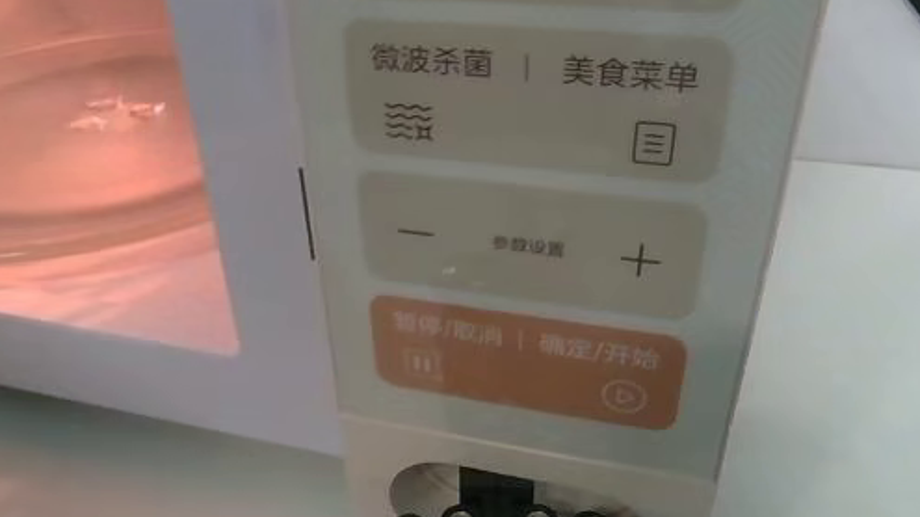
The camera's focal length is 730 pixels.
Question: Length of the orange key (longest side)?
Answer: Maybe 5.9 cm.

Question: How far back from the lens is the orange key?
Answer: 13.8 cm from the camera.

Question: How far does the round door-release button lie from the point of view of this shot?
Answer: 17.4 cm or so.

